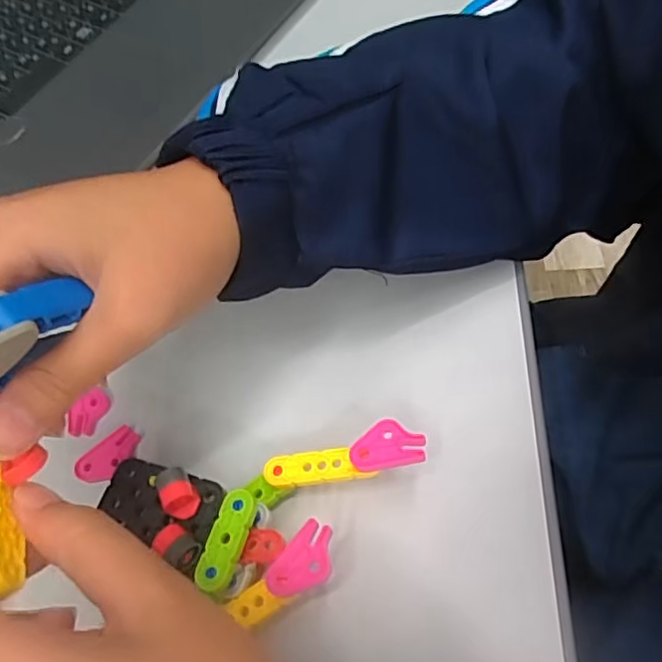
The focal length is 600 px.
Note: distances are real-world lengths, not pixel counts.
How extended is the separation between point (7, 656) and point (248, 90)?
20.3 centimetres

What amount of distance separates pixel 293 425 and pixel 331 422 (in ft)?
0.060

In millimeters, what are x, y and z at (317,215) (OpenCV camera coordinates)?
(-5, -44, 229)

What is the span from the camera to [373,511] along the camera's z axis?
0.260m

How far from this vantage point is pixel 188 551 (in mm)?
218

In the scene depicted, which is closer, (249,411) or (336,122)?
(336,122)

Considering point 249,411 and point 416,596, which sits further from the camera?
point 249,411

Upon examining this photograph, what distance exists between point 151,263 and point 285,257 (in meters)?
0.059

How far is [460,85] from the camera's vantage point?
0.253 m

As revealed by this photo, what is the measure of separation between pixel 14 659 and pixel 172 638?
0.035m

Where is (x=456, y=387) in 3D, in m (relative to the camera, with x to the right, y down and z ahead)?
(0.060, 0.027, 0.286)

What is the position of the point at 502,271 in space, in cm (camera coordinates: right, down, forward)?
(8.7, -3.0, 30.5)

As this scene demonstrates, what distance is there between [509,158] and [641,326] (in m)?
0.122

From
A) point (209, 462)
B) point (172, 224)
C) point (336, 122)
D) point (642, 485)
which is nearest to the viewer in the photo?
point (172, 224)

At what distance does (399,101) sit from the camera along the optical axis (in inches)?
9.35

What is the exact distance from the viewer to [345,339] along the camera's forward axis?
29.9 centimetres

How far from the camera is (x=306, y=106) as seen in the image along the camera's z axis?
22.0 cm

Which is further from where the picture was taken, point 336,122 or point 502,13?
point 502,13

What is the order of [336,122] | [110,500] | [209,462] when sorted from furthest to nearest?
[209,462]
[110,500]
[336,122]

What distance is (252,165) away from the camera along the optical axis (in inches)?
8.26

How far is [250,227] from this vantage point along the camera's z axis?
21.8 cm

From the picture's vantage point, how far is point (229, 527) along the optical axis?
22.9cm

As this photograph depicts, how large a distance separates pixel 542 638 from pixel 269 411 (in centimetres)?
14.7
